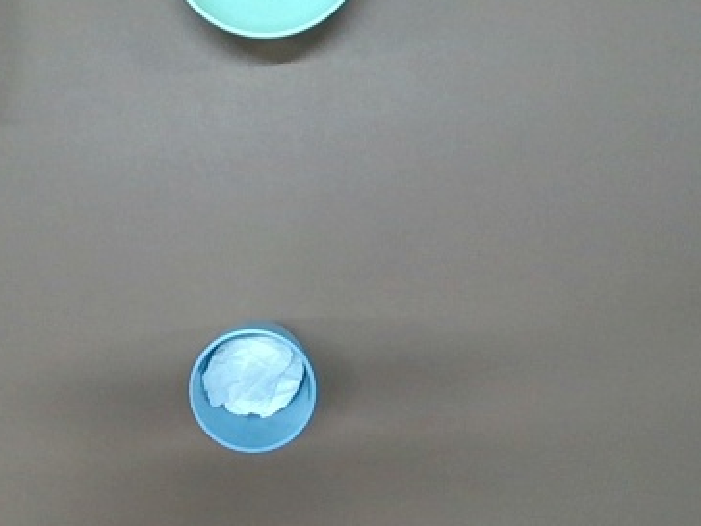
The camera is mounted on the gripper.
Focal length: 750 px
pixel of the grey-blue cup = (x=255, y=390)
